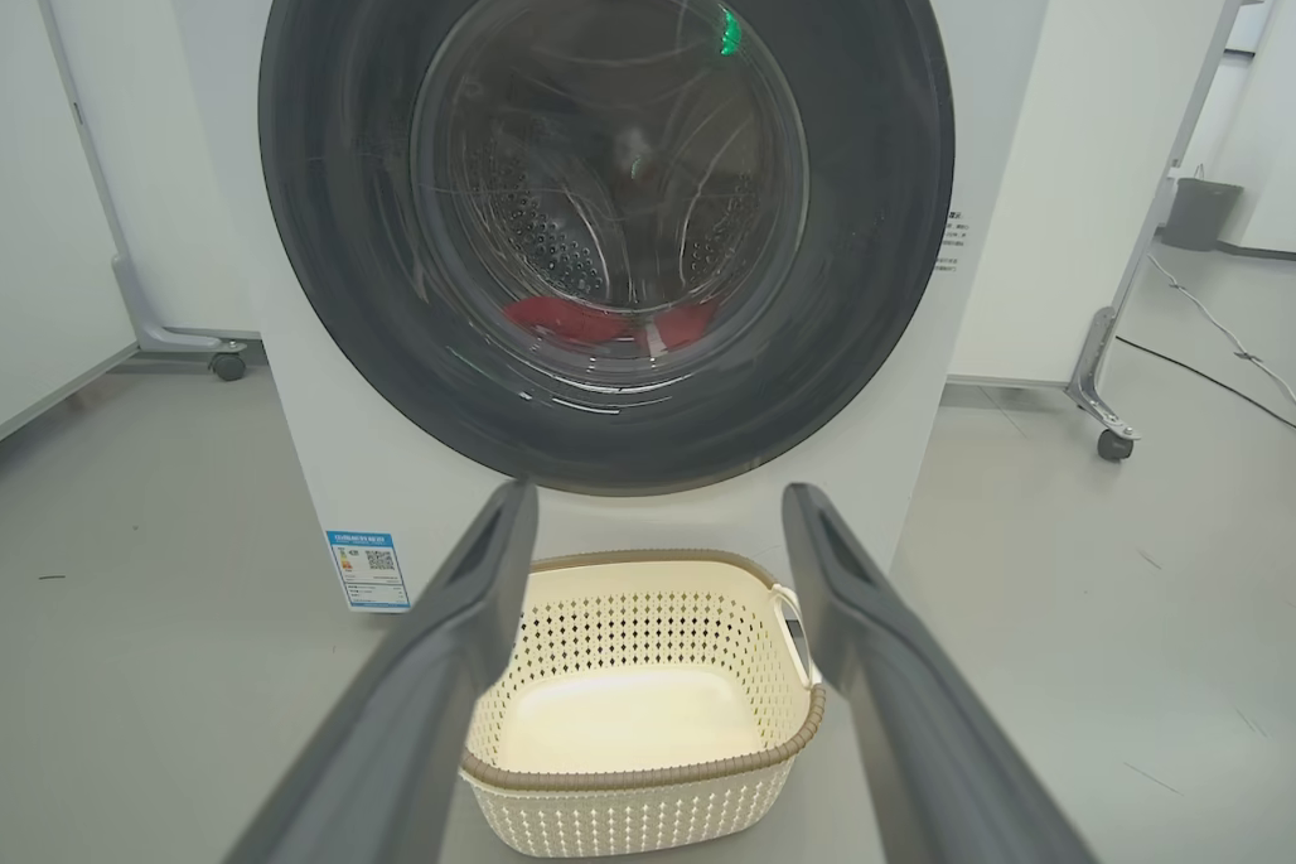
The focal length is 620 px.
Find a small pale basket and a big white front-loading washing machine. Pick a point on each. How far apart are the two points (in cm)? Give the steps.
Small pale basket: pixel (646, 723), depth ≈ 61.5 cm
Big white front-loading washing machine: pixel (612, 174), depth ≈ 50.5 cm
Gap in the image plane ≈ 50.2 cm
Depth gap = 61.5 − 50.5 = 11.0 cm
Total distance = √(gap in the image plane² + depth gap²) = √(50.2² + 11.0²) = 51.4 cm
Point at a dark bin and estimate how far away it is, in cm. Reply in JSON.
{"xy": [1205, 199], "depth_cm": 272.8}
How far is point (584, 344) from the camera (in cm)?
56.8
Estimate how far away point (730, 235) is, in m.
0.517
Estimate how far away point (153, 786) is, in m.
0.529
